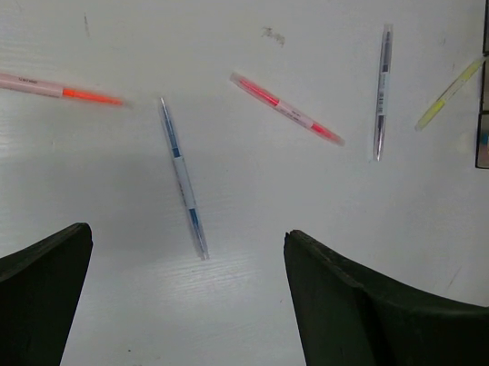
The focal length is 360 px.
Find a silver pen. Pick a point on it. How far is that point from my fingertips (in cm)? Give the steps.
Where the fingertips would meet: pixel (185, 234), depth ~ 14.9 cm
Silver pen: pixel (388, 28), depth ~ 40.1 cm
Forward = object depth - fingertip depth = 40.1 - 14.9 = 25.2 cm
Right of the fingertips ~ 22.0 cm
Down from the fingertips ~ -20.6 cm
Total distance = sqrt(forward**2 + right**2 + down**2) = sqrt(25.2**2 + 22.0**2 + (-20.6)**2) = 39.3 cm
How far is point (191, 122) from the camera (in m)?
0.32
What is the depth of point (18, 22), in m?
0.25
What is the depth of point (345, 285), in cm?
8.7
